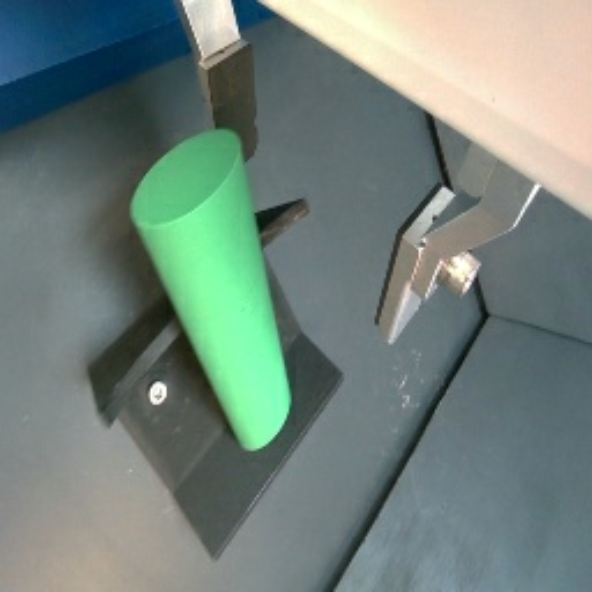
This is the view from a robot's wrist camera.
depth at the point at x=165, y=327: 6.6 inches
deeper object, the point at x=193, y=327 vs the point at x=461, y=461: the point at x=461, y=461
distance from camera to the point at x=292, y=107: 10.5 inches
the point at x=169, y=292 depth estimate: 5.4 inches
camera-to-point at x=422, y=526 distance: 12.3 inches
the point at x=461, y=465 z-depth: 13.2 inches
